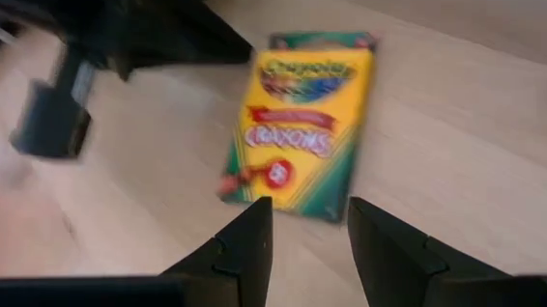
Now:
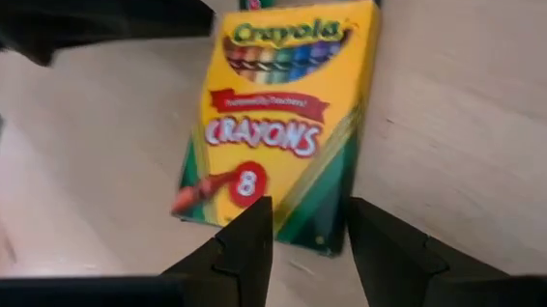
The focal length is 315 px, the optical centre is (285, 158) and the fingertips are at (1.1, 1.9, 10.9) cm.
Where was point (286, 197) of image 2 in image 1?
[305, 182]
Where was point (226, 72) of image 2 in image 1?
[261, 93]
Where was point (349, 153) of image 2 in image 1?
[351, 154]
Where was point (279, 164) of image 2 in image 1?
[301, 159]
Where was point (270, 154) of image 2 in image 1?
[293, 152]
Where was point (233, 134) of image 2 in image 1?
[266, 138]
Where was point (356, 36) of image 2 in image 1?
[357, 74]
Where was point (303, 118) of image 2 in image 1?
[319, 128]
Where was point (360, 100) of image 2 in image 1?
[360, 118]
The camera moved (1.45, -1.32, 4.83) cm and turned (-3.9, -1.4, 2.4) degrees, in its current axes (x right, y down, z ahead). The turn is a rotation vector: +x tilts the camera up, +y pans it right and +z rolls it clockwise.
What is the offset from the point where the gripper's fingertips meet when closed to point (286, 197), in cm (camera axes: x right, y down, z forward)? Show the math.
In image 1: (305, 182)
Lens distortion: small
With the camera's turn undone = (305, 182) rotated by (3.9, 1.4, -2.4) degrees = (313, 160)
Shift in y = 160 − 197 = -37 px
Pixels from centre = 160 − 158 = 2 px
Depth = (focal length × move down − pixels from centre × move ahead) ÷ shift = (315 × (-1.32) − 2 × 4.83) ÷ (-37) = (-415.8 − 9.66) ÷ (-37) = -425.46 ÷ (-37) = 11.5 cm
Right of the camera = (x − centre x) × depth ÷ focal length = (286 − 285) × 11.5 ÷ 315 = 0.0 cm
Down from the camera = (y − centre y) × depth ÷ focal length = (197 − 158) × 11.5 ÷ 315 = 1.4 cm
Offset = (right, down, depth) − fingertips = (0.0, 1.4, 11.5) − (1.1, 1.9, 10.9) = (-1.1, -0.5, 0.6) cm
Between the fingers? maybe
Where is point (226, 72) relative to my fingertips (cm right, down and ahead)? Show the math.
In image 1: (261, 93)
Lens distortion: small
With the camera's turn undone = (261, 93) rotated by (3.9, 1.4, -2.4) degrees = (265, 71)
Shift in x = 265 − 226 = 39 px
Pixels from centre = 265 − 285 = -20 px
Depth = (focal length × move right − pixels from centre × move ahead) ÷ shift = (315 × 1.45 − (-20) × 4.83) ÷ 39 = (456.75 − (-96.6)) ÷ 39 = 553.35 ÷ 39 = 14.2 cm
Right of the camera = (x − centre x) × depth ÷ focal length = (226 − 285) × 14.2 ÷ 315 = -2.7 cm
Down from the camera = (y − centre y) × depth ÷ focal length = (72 − 158) × 14.2 ÷ 315 = -3.9 cm
Offset = (right, down, depth) − fingertips = (-2.7, -3.9, 14.2) − (1.1, 1.9, 10.9) = (-3.8, -5.8, 3.3) cm
Between the fingers? no
